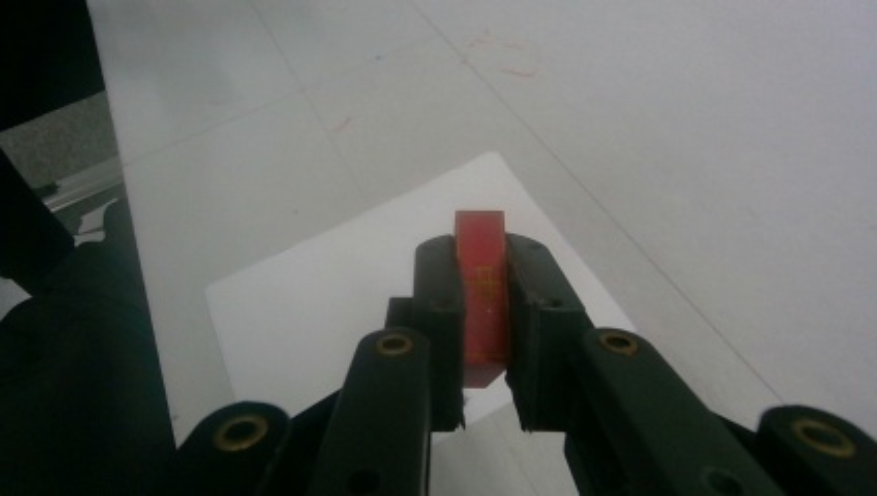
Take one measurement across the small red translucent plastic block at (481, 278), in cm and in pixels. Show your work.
Actual size ≈ 4.0 cm
Opposite edges: (479, 211), (486, 384)
Apparent size = √((486 - 479)² + (384 - 211)²) = 173 px
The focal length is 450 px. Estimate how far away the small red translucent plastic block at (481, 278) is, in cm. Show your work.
Distance from the camera = focal length × actual size / apparent size = 450 × 4.0 / 173 = 10.4 cm
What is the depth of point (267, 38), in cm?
28.8
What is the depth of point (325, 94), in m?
0.26
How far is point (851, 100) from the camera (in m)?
0.23
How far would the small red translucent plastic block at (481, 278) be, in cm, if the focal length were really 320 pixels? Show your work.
Distance from the camera = focal length × actual size / apparent size = 320 × 4.0 / 173 = 7.4 cm
